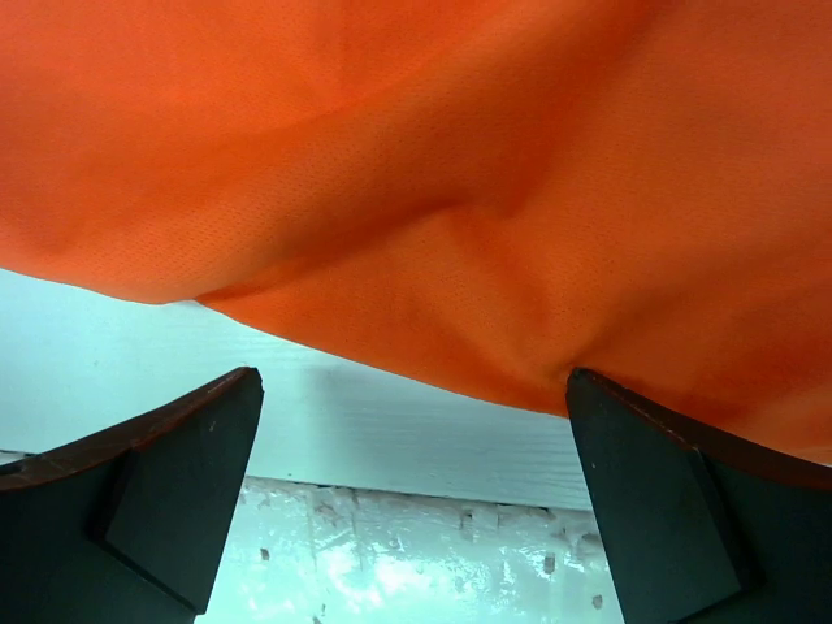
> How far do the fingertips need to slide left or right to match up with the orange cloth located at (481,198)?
1.8 cm to the right
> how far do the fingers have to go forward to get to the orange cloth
2.9 cm
